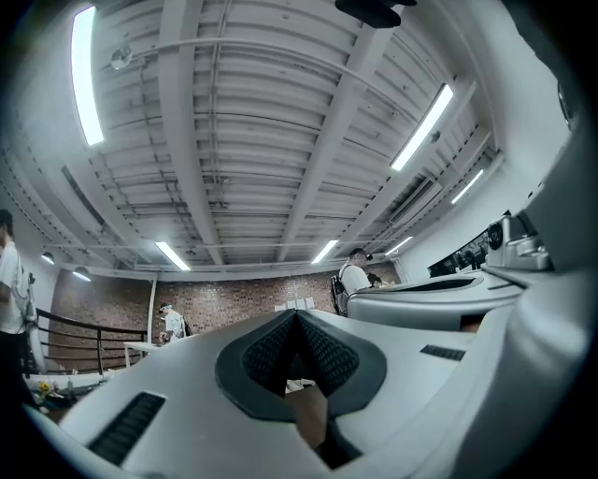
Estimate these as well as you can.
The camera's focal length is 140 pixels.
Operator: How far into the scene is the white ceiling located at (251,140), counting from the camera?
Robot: Around 144.4 centimetres.
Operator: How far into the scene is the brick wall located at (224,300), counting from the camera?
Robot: Around 322.2 centimetres.
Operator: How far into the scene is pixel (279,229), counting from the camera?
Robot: Around 312.8 centimetres.
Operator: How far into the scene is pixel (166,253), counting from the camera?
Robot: Around 190.5 centimetres.
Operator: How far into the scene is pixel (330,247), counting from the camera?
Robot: Around 290.5 centimetres.
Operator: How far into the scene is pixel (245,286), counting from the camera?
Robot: Around 359.9 centimetres.
